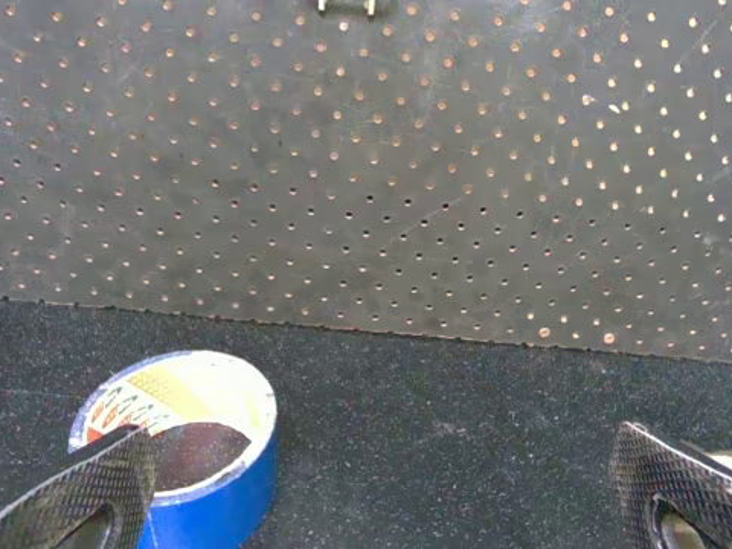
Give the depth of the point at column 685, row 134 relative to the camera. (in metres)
The point at column 685, row 134 sits about 0.312 metres away.
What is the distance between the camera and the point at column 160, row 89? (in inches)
I'd say 12.4 inches.
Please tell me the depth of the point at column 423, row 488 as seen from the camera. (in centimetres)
The depth is 26.7 centimetres.
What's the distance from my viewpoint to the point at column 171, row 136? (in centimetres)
The depth is 32.6 centimetres.
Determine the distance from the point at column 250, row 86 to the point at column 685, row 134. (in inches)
My estimate is 10.9 inches.
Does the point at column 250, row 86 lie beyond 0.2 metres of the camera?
yep
